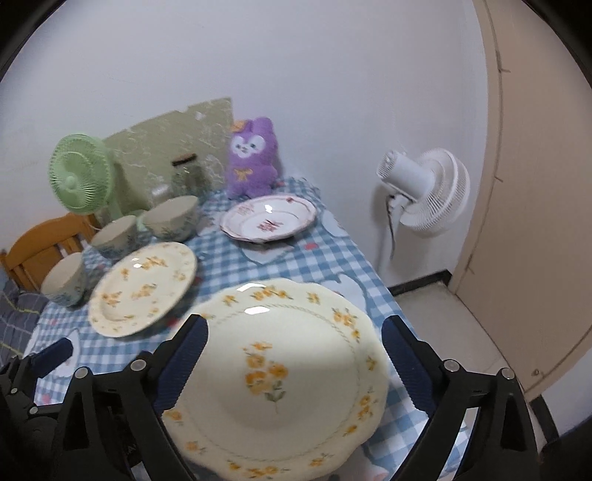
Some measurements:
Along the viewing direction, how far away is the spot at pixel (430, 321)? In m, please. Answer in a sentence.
The estimated depth of the spot at pixel (430, 321) from the camera is 1.003 meters.
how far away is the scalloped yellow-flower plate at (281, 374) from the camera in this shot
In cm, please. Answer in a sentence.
The scalloped yellow-flower plate at (281, 374) lies at roughly 19.8 centimeters from the camera.
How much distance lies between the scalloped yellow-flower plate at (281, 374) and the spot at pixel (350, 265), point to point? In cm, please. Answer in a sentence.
A string stretched from the scalloped yellow-flower plate at (281, 374) to the spot at pixel (350, 265) would measure 18.5 centimeters.
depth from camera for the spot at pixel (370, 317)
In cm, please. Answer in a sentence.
From where the picture was taken, the spot at pixel (370, 317) is about 24.7 centimeters away.
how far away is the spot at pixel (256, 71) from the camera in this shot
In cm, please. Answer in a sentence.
In camera coordinates, the spot at pixel (256, 71) has a depth of 47.0 centimeters.
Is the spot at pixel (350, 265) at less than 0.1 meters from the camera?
No.
